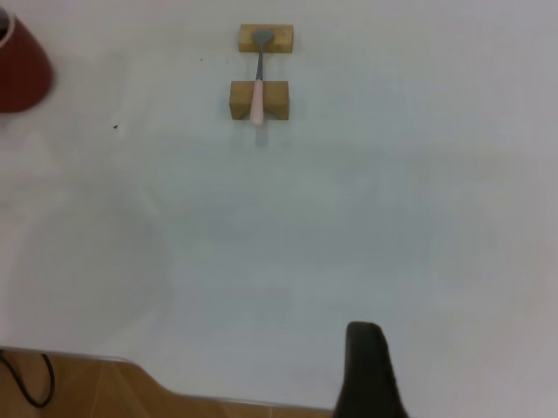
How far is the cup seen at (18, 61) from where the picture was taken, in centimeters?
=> About 54.5 cm from the camera.
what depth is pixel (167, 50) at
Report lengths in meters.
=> The depth is 0.628 m.
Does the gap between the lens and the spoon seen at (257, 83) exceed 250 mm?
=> Yes.
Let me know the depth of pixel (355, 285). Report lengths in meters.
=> 0.492 m or so.
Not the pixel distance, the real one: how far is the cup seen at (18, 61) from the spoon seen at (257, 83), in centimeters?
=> The distance is about 24.4 cm.
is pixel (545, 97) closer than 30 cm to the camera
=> No.
